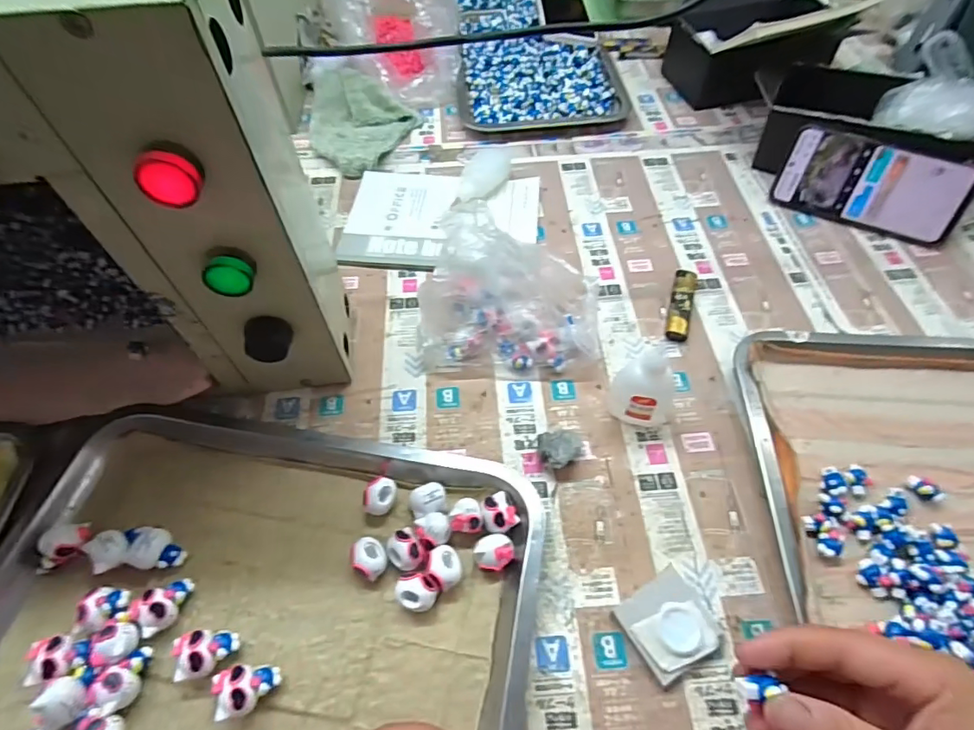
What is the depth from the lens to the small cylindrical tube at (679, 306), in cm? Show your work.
Edges: (687, 270), (674, 342)
Physical size parallel to the image plane ≈ 6.8 cm
Size in pixels = sqrt((687 - 674)^2 + (342 - 270)^2) = 73 px
Focal length ≈ 510 px
Distance = focal length * physical size / size in pixels = 510 * 6.8 / 73 = 47.5 cm
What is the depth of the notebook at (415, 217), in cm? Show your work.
Edges: (347, 219), (538, 226)
Physical size parallel to the image plane ≈ 20.3 cm
Size in pixels = sqrt((538 - 347)^2 + (226 - 219)^2) = 191 px
Distance = focal length * physical size / size in pixels = 510 * 20.3 / 191 = 54.2 cm
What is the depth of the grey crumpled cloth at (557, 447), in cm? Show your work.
Edges: (537, 449), (584, 449)
Physical size parallel to the image plane ≈ 3.5 cm
Size in pixels = 584 - 537 = 47 px
Distance = focal length * physical size / size in pixels = 510 * 3.5 / 47 = 38.0 cm
